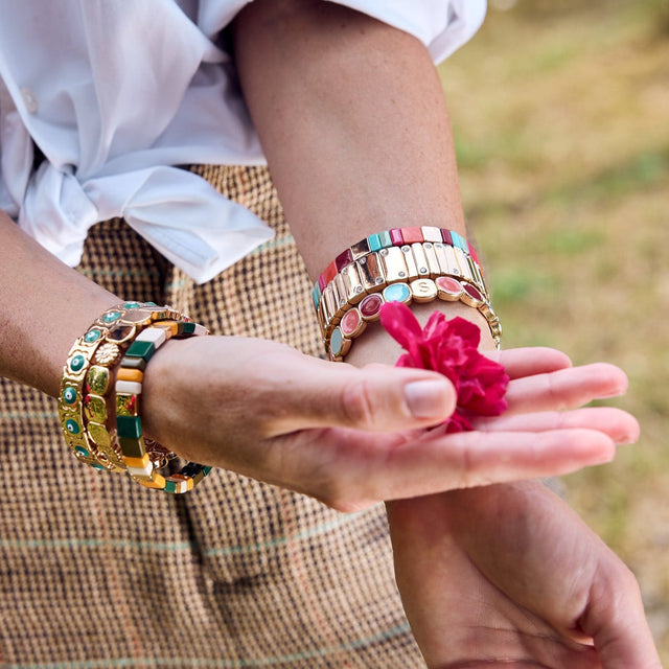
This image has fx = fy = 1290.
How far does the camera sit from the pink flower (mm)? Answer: The camera is 459 millimeters from the pink flower.
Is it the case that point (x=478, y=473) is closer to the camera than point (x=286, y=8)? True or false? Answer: true
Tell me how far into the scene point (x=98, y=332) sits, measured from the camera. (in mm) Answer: Its depth is about 483 millimeters.
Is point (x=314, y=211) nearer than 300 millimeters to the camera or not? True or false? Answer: false
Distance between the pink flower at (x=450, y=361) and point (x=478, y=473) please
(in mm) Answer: Around 56 millimeters.
